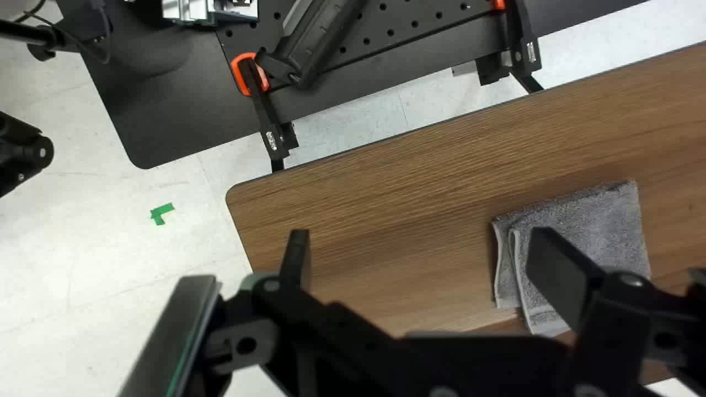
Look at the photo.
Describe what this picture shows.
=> A robot gripper is above a wooden tabletop with a folded grey cloth on it, next to a black table with clamps on its edge and a pale floor with a bit of green tape.
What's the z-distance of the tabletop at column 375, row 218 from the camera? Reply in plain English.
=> The distance between the lens and the tabletop at column 375, row 218 is 0.527m.
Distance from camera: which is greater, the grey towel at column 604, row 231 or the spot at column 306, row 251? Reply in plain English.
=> Of the grey towel at column 604, row 231 and the spot at column 306, row 251, the more distant from the viewpoint is the grey towel at column 604, row 231.
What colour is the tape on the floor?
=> The tape on the floor is green.
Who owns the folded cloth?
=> The photo can't tell me that.
